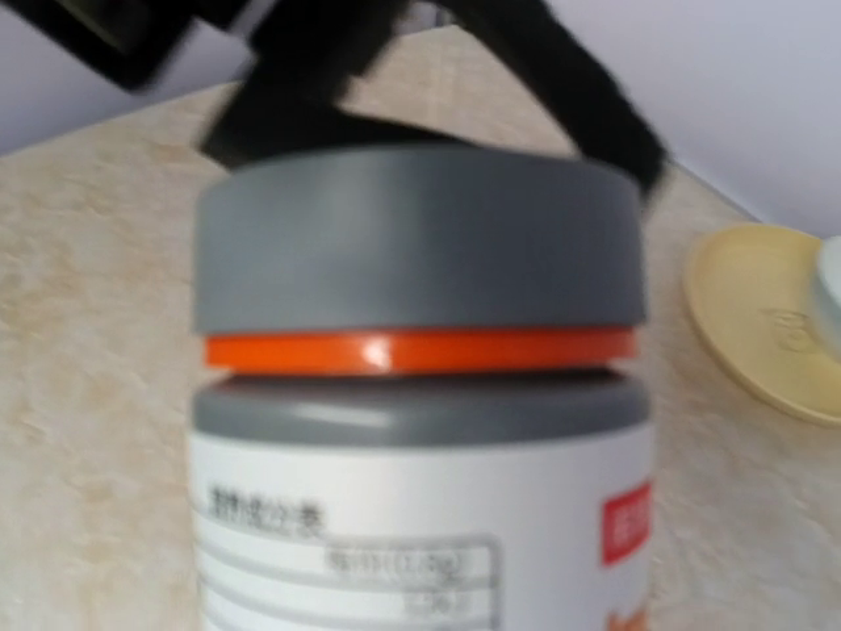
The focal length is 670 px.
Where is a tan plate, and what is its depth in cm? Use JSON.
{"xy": [749, 275], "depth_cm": 50.8}
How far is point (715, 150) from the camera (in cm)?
61.2
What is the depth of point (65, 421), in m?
0.382
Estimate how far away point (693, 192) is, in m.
0.591
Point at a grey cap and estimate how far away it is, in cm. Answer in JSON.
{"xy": [381, 237], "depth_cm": 5.2}
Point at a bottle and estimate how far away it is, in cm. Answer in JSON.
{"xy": [422, 450], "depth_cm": 4.9}
